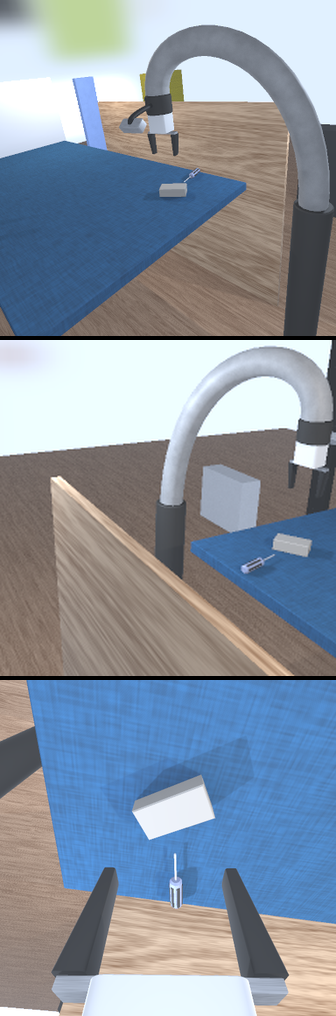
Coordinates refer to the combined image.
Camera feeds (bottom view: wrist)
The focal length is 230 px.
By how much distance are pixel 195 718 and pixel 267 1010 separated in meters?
0.69

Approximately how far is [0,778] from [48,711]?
0.32 m

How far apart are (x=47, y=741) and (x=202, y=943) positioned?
653mm

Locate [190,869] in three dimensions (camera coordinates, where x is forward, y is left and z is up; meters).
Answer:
(0.341, -0.034, -0.032)

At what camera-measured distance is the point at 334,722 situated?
0.699 feet

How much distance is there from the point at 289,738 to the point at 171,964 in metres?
0.60

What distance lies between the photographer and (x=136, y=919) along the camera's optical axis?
2.346 ft

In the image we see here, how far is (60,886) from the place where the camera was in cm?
168.2

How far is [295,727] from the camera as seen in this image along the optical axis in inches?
8.53

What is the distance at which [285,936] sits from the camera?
2.512 feet

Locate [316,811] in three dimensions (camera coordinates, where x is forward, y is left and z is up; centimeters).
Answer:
(27.4, -17.9, 4.4)

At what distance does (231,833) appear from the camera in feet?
0.98

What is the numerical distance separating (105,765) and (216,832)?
15.8 centimetres

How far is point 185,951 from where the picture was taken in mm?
664

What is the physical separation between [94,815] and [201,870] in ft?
0.56

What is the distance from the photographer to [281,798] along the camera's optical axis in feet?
0.87

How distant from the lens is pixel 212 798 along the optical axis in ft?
0.87

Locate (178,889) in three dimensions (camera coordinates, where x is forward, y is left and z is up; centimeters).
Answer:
(34.1, -1.5, -6.3)

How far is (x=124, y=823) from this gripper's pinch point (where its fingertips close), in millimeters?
165
